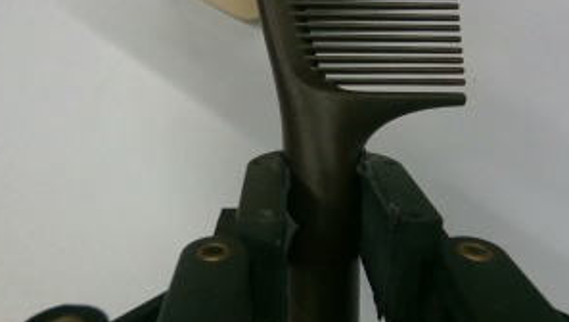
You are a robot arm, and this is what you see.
Input: Compare point (x=437, y=313) with point (x=548, y=98): which one is closer to the camera?
Output: point (x=437, y=313)
Input: Camera distance of point (x=294, y=177)? In metres, please. Just the number.
Output: 0.088
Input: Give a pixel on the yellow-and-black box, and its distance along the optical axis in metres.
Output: Not in this picture.
Input: Find the comb and give the pixel.
Output: (x=380, y=20)
